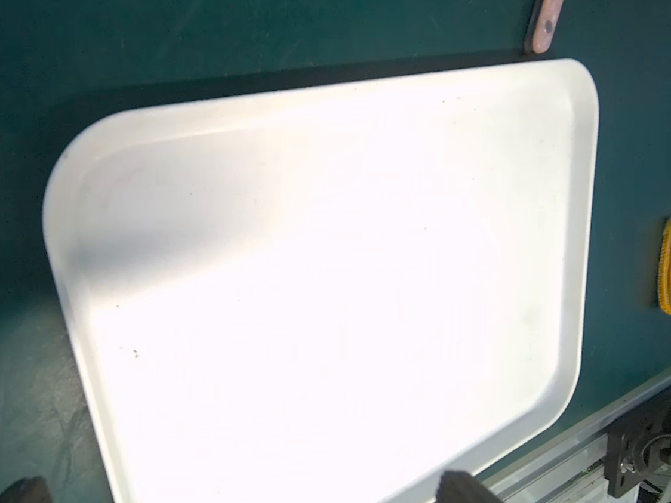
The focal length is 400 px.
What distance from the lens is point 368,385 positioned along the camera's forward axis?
0.756 ft

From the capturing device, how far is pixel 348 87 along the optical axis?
17.8 cm

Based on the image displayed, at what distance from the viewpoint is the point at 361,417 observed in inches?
9.17

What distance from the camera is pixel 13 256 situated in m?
0.116

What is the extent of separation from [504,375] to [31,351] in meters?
0.286

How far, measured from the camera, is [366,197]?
20.1 centimetres

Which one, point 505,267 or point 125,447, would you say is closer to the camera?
point 125,447

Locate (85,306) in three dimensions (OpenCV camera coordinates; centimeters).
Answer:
(-9.1, 1.9, 13.1)

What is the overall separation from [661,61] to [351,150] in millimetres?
274

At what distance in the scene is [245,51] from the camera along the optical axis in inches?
5.95

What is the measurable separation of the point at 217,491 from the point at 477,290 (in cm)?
18.1

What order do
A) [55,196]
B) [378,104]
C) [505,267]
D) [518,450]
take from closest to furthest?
[55,196], [378,104], [505,267], [518,450]

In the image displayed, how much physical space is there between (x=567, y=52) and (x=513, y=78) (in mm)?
56

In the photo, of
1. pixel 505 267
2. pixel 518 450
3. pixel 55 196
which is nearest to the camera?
pixel 55 196

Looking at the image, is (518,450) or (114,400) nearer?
(114,400)

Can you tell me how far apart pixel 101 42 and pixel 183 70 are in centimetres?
2.9

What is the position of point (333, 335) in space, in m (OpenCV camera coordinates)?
(-0.003, 0.039, 0.208)

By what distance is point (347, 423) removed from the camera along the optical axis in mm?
227

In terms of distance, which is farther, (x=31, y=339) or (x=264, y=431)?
(x=264, y=431)

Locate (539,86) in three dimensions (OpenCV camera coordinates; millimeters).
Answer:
(113, -90, 258)

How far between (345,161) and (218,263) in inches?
2.91

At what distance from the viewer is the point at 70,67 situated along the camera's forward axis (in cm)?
11.6

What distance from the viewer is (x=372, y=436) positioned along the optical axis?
24.2cm
